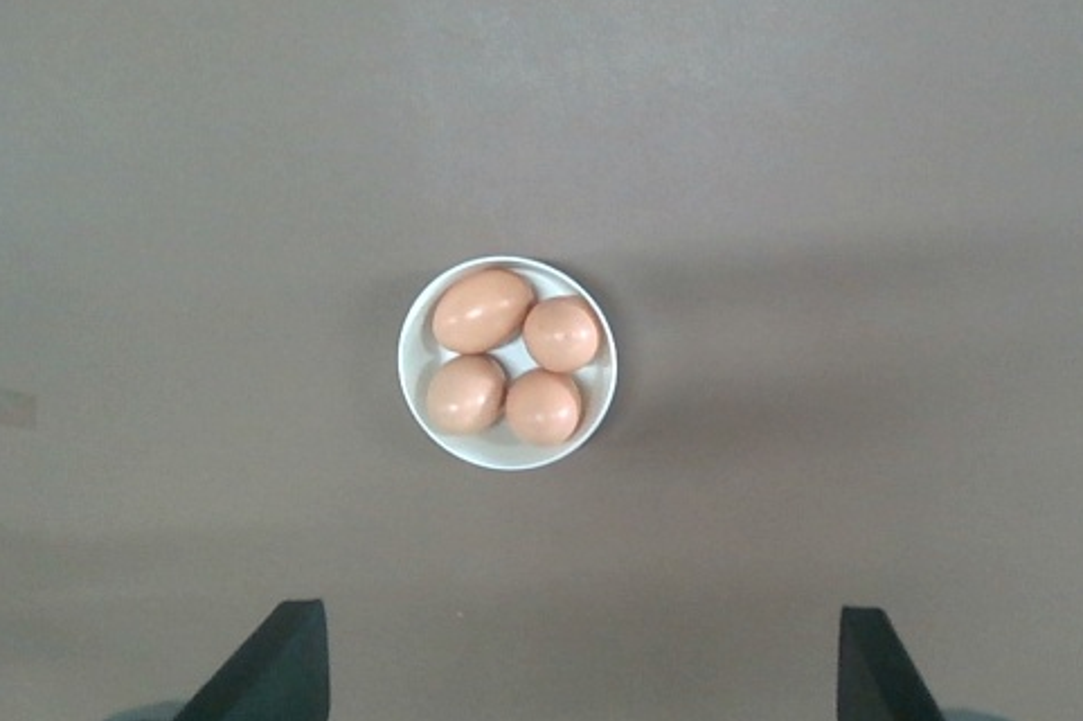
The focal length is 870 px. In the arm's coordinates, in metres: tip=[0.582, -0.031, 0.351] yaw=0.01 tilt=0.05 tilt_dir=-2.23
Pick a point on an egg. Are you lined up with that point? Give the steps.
Egg: pixel (480, 312)
Spot straight below the gripper: (643, 319)
Error right in the image ≈ -0.087 m
Error up in the image ≈ 0.012 m
Image right, in the arm's axes = (cos(yaw), sin(yaw)) = (cos(0.01), sin(0.01)) = (1.000, 0.010)
Image up, in the arm's axes = (-sin(yaw), cos(yaw)) = (-0.010, 1.000)
Move = error right * image right + error up * image up = -0.087 * (1.000, 0.010) + 0.012 * (-0.010, 1.000) = (-0.087, 0.011) m
Target = tip + move = (0.582, -0.031) + (-0.087, 0.011) = (0.495, -0.020) m
Distance to move = sqrt((-0.087)^2 + 0.011^2) = 0.088 m
Lined up (within 0.02 m)? 0.088 >= 0.02, so no
